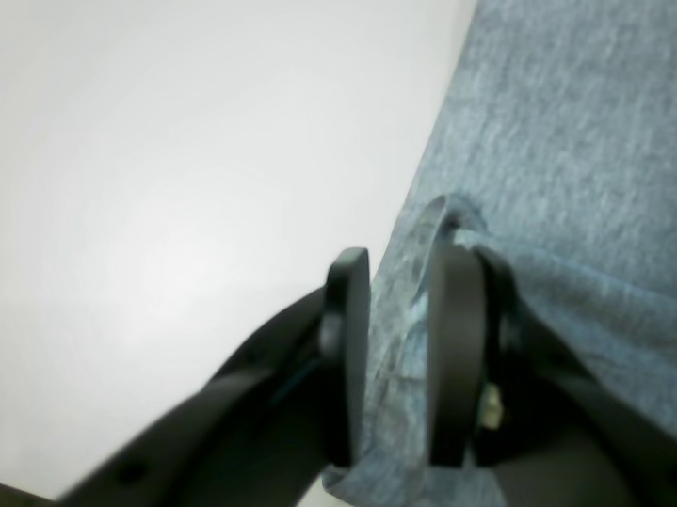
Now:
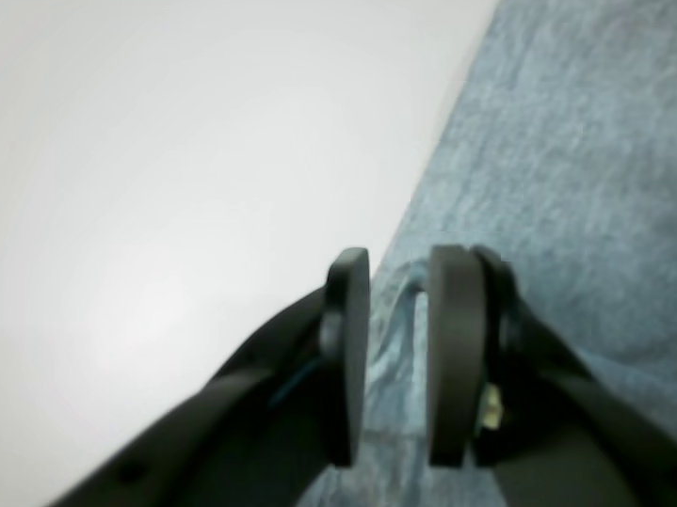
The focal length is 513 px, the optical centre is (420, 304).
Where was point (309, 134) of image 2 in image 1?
[319, 50]
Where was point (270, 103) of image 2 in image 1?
[277, 16]
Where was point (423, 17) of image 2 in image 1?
out of view
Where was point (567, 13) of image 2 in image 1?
out of view
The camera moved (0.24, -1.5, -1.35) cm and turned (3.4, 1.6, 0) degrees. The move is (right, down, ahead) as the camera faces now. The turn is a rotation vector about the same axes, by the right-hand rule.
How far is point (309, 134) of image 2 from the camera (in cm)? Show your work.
Match in image 1: (319, 50)
Lens distortion: small
With the camera's turn undone = (319, 50) rotated by (-3.4, -1.6, 0) degrees = (307, 86)
Disparity in y = 86 - 134 = -48 px
Pixels from centre = 86 - 304 = -218 px
Depth = (focal length × move down - pixels from centre × move ahead) / disparity = (513 × (-1.5) - (-218) × (-1.35)) / (-48) = (-769.5 - 294.3) / (-48) = -1063.8 / (-48) = 22.2 cm
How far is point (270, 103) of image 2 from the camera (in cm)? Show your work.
Match in image 1: (277, 16)
Lens distortion: small
With the camera's turn undone = (277, 16) rotated by (-3.4, -1.6, 0) degrees = (266, 53)
Disparity in y = 53 - 103 = -50 px
Pixels from centre = 53 - 304 = -251 px
Depth = (focal length × move down - pixels from centre × move ahead) / disparity = (513 × (-1.5) - (-251) × (-1.35)) / (-50) = (-769.5 - 338.85) / (-50) = -1108.35 / (-50) = 22.2 cm
